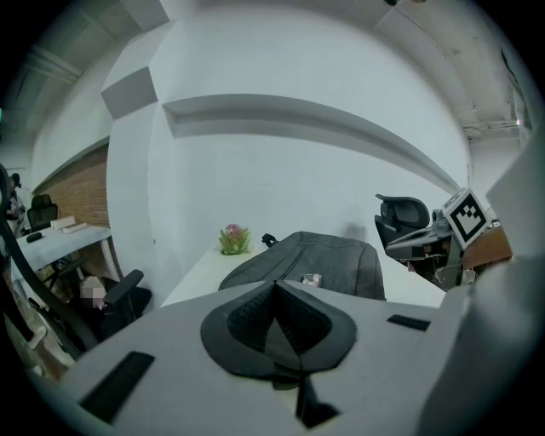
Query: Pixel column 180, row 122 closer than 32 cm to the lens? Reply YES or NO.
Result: NO
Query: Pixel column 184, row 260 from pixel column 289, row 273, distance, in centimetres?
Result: Roughly 78.4 cm
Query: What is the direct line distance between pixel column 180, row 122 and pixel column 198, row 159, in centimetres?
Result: Roughly 28.9 cm
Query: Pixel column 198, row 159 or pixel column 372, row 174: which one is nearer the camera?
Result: Pixel column 198, row 159
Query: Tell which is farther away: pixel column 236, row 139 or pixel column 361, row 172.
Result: Pixel column 361, row 172
